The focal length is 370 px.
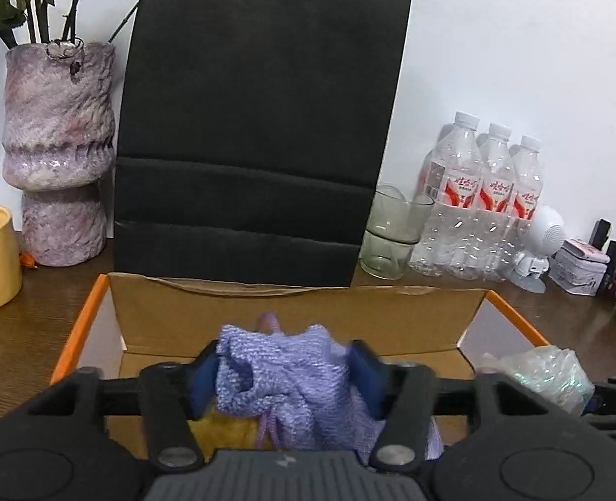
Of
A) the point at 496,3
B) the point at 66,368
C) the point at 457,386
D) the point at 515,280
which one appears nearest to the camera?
the point at 457,386

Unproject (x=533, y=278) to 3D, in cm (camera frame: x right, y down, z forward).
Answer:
(38.2, 4.5, 54.6)

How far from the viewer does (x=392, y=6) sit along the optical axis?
0.288 meters

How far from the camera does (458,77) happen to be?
443 millimetres

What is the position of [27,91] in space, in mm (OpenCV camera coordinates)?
(-260, -151, 251)

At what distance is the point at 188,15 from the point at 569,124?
0.600 m

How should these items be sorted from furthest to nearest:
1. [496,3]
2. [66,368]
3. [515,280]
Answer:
[515,280] → [496,3] → [66,368]

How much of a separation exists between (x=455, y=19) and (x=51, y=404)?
0.553m

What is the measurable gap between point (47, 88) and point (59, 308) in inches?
8.23

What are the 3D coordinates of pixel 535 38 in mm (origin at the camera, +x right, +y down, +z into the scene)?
(354, -325, 425)

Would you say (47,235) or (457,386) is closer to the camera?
(457,386)

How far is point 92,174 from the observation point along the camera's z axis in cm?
32.4

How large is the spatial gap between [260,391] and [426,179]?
16.57 inches

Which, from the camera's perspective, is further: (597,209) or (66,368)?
(597,209)

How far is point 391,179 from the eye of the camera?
498 millimetres

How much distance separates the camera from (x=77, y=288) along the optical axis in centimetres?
32.4

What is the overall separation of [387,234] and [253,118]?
0.727 feet

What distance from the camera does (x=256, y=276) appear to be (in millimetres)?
383

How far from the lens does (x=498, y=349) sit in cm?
29.7

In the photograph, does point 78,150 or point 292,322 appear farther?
point 78,150

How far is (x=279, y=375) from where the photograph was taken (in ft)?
0.426

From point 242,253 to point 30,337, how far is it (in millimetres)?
222

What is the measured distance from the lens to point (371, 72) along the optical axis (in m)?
0.317
